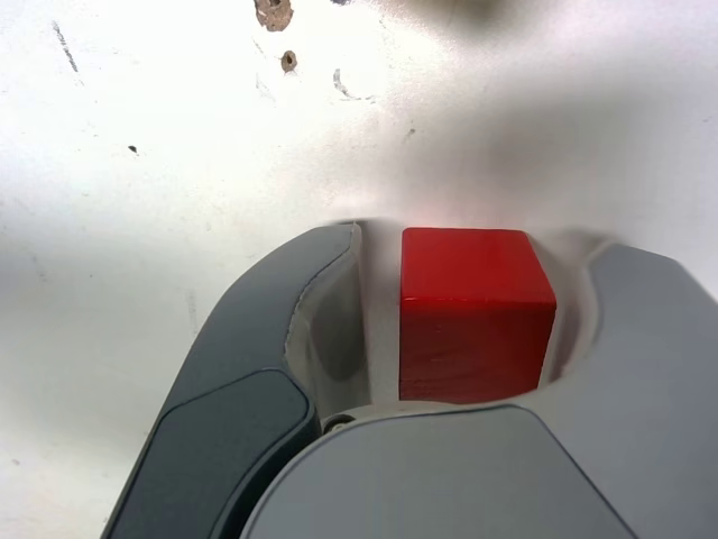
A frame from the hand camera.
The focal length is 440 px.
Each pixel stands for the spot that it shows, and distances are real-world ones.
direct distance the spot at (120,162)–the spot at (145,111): 2.1 cm
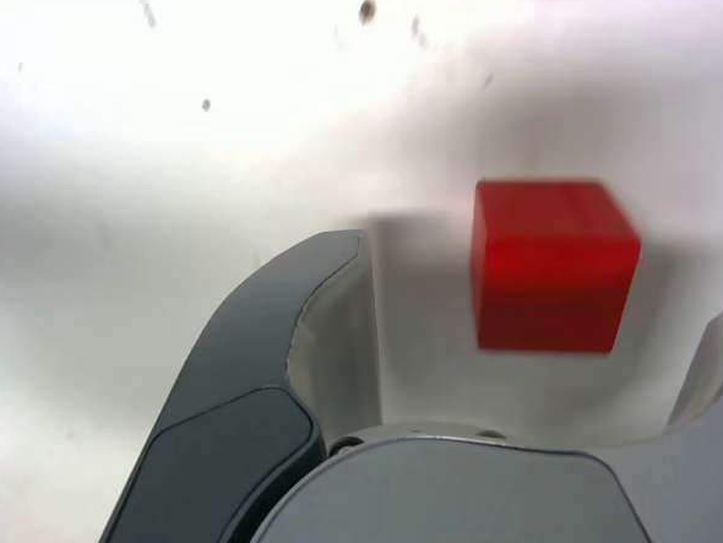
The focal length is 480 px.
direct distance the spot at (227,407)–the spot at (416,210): 11.1 cm
